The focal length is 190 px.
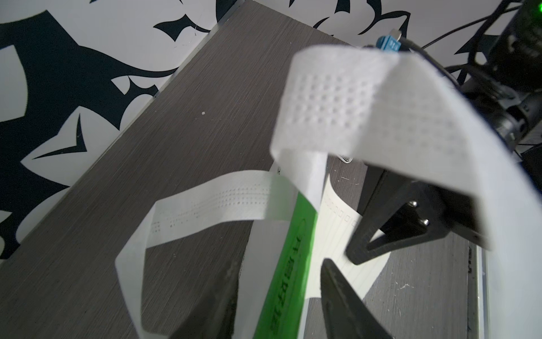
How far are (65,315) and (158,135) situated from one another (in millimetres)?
284

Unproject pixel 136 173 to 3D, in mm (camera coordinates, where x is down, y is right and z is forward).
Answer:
(19, -258, 348)

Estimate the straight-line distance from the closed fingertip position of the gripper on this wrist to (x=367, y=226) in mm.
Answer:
83

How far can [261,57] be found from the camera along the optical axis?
49.1 cm

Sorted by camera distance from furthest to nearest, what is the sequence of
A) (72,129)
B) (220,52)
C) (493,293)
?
(220,52), (493,293), (72,129)

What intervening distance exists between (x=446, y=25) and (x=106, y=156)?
2.741 ft

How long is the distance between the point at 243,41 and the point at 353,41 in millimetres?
350

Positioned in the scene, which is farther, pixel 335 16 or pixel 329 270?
pixel 335 16

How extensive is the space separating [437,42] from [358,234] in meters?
0.66

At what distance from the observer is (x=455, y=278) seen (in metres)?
0.34

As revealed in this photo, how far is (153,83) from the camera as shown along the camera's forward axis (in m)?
0.42

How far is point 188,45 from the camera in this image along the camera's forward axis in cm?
46.9

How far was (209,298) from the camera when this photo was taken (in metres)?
0.07

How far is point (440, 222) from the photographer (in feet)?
0.46

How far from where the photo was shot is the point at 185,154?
0.37 meters

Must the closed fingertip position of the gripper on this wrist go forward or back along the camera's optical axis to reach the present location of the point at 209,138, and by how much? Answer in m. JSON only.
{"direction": "forward", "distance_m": 0.295}

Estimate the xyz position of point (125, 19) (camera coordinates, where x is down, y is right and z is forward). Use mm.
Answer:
(-230, -260, 325)

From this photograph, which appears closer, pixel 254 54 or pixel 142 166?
pixel 142 166

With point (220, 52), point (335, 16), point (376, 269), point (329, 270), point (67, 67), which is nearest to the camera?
point (329, 270)

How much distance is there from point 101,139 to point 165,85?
0.557 ft

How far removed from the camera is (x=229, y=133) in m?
0.40

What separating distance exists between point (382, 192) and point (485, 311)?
1.347 feet

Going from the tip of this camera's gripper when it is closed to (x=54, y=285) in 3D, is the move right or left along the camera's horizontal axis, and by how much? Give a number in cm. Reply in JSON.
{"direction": "left", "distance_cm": 32.3}

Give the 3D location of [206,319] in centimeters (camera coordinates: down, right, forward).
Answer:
(4.7, -2.2, 6.0)

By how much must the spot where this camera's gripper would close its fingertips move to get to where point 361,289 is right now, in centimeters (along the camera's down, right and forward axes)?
(5.2, 7.3, 6.8)

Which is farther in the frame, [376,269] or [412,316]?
[412,316]

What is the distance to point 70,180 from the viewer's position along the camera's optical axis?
333mm
